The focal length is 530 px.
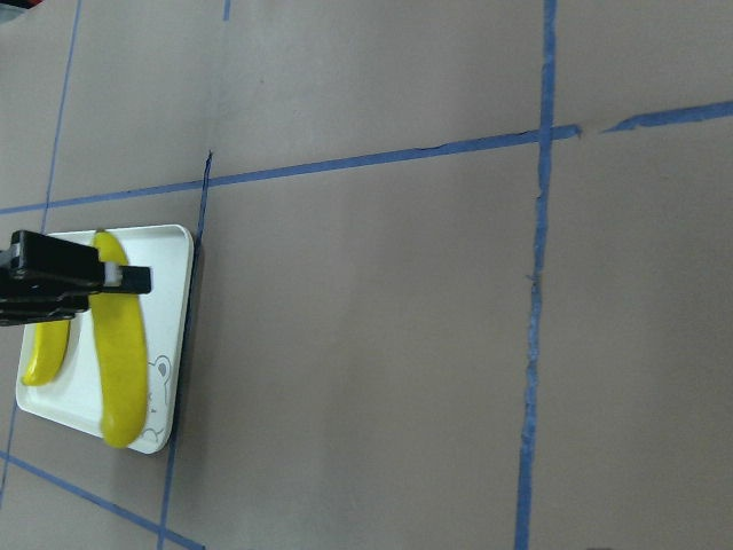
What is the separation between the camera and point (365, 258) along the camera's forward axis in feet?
1.587

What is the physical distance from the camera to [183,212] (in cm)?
65.0

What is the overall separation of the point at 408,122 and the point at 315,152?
109 mm

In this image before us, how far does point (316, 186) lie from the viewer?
20.89 inches

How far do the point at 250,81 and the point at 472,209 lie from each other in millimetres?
333

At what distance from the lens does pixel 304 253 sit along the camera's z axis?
0.528m

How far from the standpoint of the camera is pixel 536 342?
386 mm

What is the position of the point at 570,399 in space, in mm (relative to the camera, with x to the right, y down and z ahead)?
(141, 87, 367)

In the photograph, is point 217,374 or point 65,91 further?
point 65,91

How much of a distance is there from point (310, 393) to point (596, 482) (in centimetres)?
25.4

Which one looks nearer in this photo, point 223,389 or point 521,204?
point 521,204

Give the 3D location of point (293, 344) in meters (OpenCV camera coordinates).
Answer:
(-0.073, 0.070, 0.519)

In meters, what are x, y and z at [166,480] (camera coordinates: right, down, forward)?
(-0.228, 0.235, 0.598)

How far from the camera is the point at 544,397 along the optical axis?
0.377 metres

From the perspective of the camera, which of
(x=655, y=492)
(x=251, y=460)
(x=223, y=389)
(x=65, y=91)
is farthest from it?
(x=65, y=91)

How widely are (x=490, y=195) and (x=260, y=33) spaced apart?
0.364 meters

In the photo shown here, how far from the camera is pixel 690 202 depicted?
343 millimetres

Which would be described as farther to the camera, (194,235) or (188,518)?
(194,235)

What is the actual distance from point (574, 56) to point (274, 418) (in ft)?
1.353

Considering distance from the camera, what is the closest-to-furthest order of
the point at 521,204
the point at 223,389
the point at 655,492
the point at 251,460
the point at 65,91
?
the point at 655,492, the point at 521,204, the point at 251,460, the point at 223,389, the point at 65,91

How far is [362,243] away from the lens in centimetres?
48.9

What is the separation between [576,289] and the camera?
1.231 feet

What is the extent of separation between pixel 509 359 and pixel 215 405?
0.330m
